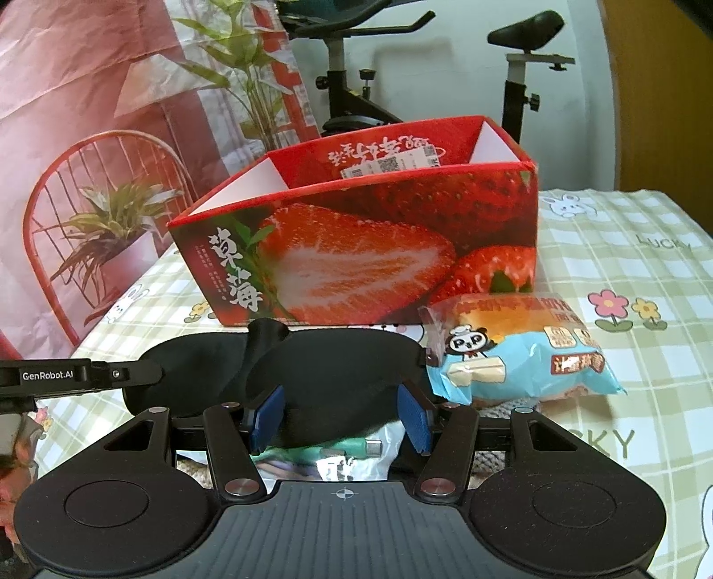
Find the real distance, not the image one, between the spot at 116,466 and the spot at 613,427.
23.7 cm
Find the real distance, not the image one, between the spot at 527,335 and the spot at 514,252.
6.8 cm
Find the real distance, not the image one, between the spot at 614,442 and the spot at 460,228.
17.1 cm
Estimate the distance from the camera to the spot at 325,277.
26.1 cm
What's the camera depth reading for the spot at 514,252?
20.3 cm
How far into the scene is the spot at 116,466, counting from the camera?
5.3 cm
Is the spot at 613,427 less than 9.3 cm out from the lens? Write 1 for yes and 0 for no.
0
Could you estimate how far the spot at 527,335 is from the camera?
16.4 cm
